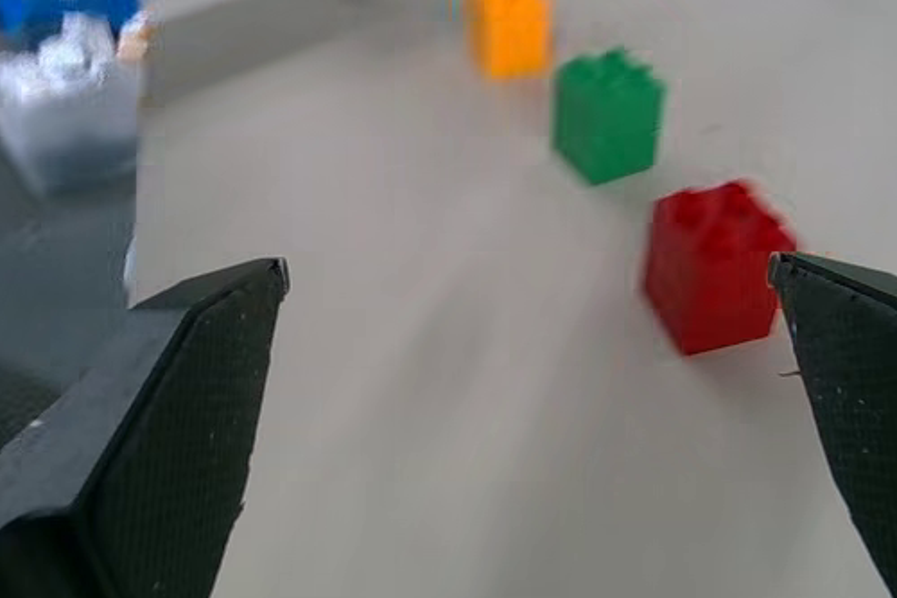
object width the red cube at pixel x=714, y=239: 4.8 centimeters.
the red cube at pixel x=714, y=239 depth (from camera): 19.5 centimeters.
